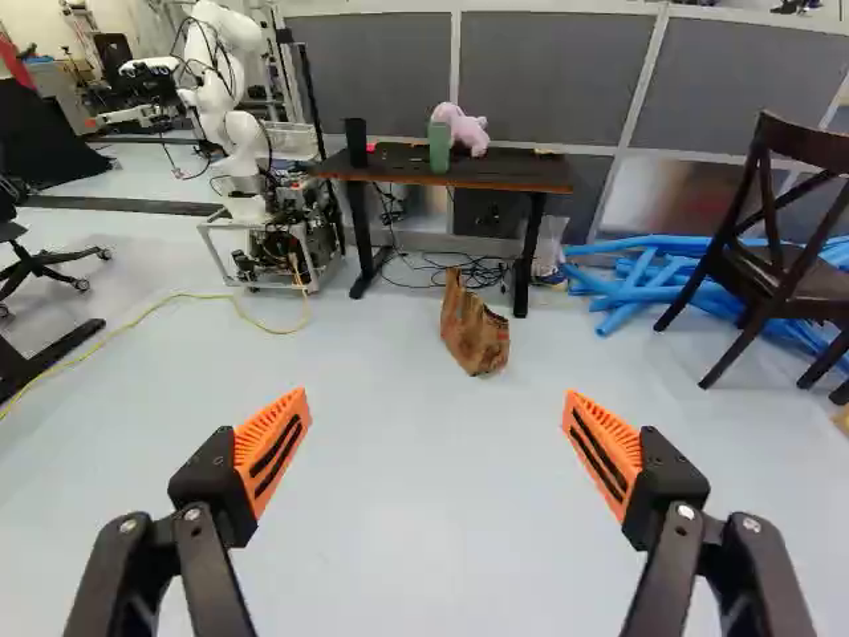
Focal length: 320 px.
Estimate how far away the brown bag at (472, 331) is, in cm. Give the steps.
True size: about 38.4 cm
Edge pixels: (443, 299), (504, 366)
Apparent size = sqrt((504 - 443)^2 + (366 - 299)^2) = 91 px
Distance from the camera = focal length * true size / apparent size = 320 * 38.4 / 91 = 135.0 cm
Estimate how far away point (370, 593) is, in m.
0.786
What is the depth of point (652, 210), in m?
1.755
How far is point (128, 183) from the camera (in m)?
3.304
